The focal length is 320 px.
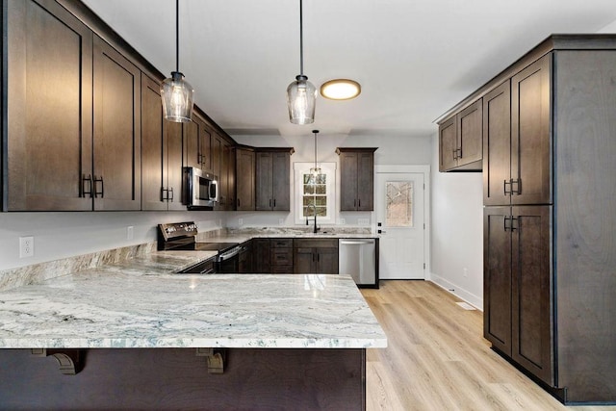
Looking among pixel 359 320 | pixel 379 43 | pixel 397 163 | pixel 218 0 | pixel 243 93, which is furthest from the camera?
pixel 397 163

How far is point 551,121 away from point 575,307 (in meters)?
1.21

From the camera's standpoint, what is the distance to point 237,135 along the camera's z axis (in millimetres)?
5426

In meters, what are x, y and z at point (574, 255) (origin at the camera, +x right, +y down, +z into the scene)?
(1.71, 0.32, 2.03)

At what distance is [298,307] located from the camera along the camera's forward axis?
127 centimetres

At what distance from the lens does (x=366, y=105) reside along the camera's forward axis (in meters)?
3.85

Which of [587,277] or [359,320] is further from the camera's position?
[587,277]

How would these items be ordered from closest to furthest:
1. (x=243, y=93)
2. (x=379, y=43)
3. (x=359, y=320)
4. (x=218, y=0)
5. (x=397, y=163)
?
(x=359, y=320) < (x=218, y=0) < (x=379, y=43) < (x=243, y=93) < (x=397, y=163)

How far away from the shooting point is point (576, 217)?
2027 mm

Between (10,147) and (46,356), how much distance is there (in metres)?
0.81

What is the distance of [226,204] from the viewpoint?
178 inches

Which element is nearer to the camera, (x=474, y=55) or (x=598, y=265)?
(x=598, y=265)

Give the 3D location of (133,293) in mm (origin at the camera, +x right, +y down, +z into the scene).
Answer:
(-824, 413, 1490)

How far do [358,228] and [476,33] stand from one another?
363 centimetres

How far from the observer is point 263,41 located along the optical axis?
7.74ft

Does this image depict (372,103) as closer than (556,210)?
No

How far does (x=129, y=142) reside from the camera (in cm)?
206

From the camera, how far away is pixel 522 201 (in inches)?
91.1

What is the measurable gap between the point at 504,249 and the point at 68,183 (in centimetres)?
301

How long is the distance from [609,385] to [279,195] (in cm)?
423

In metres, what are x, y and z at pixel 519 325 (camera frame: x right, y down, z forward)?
(1.61, 0.92, 2.41)

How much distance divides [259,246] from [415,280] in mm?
2790

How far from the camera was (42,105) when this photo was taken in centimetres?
138
